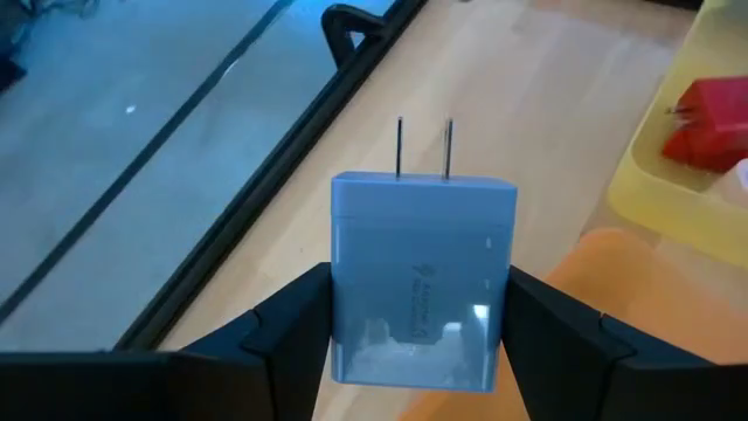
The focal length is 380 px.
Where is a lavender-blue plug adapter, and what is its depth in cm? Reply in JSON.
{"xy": [423, 281], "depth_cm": 9.3}
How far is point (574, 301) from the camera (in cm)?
8.0
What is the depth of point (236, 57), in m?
1.71
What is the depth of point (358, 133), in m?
0.36
